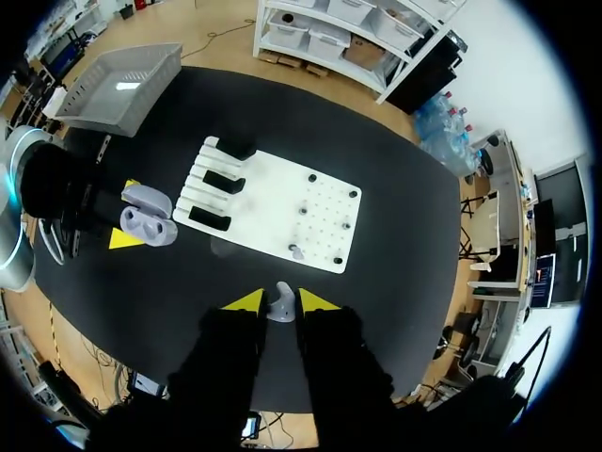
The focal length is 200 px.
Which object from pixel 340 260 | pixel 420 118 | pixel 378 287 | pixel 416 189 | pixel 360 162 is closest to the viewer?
pixel 340 260

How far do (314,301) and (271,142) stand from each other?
301 mm

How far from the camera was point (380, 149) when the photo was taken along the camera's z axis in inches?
15.00

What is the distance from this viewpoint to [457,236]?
0.41 m

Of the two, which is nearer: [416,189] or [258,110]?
[258,110]

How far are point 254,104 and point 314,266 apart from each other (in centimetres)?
32.0

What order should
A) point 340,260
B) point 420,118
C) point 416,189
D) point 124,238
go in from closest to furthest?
point 124,238 → point 340,260 → point 416,189 → point 420,118

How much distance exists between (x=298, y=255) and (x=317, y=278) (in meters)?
0.07

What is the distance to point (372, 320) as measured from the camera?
12.70 inches

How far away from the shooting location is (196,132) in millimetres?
309

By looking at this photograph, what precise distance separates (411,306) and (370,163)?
322 mm

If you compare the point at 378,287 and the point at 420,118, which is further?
the point at 420,118

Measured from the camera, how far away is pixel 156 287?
0.26 metres

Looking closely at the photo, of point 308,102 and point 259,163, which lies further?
point 308,102

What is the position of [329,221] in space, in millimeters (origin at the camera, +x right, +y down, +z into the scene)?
(68, 3, 328)

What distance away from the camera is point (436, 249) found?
1.248ft

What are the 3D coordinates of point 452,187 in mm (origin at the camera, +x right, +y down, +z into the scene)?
(477, -93, 428)

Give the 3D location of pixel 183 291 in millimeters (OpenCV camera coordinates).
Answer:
(-167, 114, 271)

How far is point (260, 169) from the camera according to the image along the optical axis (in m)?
0.32

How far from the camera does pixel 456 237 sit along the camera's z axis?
406 millimetres

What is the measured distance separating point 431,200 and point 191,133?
21.41 inches

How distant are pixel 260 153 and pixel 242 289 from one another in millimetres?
222

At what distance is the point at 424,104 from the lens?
4.082 ft
